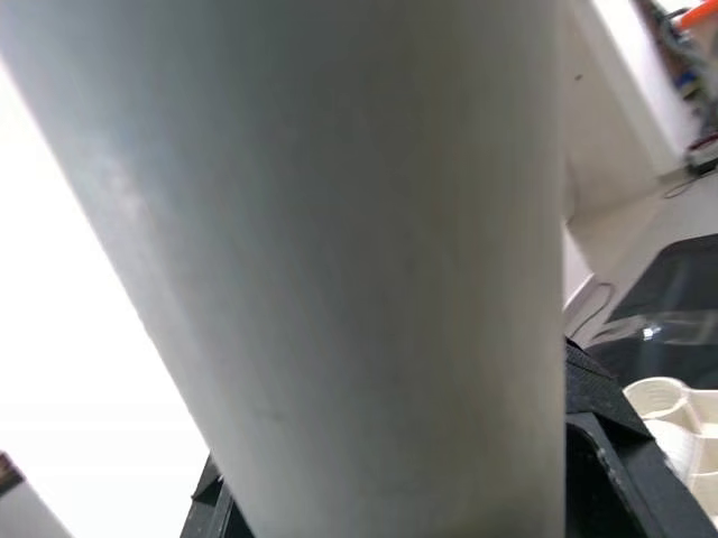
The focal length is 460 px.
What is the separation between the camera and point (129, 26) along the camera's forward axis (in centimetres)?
6.3

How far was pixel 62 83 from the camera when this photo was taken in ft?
0.210

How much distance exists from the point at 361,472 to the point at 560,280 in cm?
4.2

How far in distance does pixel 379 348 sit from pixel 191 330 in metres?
0.026

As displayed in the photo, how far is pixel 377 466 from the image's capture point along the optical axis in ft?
0.232

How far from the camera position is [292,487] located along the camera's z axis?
0.232ft

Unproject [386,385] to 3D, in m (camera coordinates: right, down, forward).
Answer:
(0.004, 0.016, 0.062)

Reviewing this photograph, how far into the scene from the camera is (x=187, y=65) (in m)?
0.062

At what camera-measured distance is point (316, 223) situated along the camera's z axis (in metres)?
0.058

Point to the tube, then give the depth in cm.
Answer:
(338, 258), 5.9 cm

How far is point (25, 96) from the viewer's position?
0.071m

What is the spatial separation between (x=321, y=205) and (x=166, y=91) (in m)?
0.028

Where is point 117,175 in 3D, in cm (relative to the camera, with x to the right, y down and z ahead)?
(-3.5, -1.3, 6.5)

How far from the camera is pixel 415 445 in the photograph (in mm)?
69

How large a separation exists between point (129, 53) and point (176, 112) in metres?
0.012

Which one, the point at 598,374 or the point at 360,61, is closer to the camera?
the point at 360,61
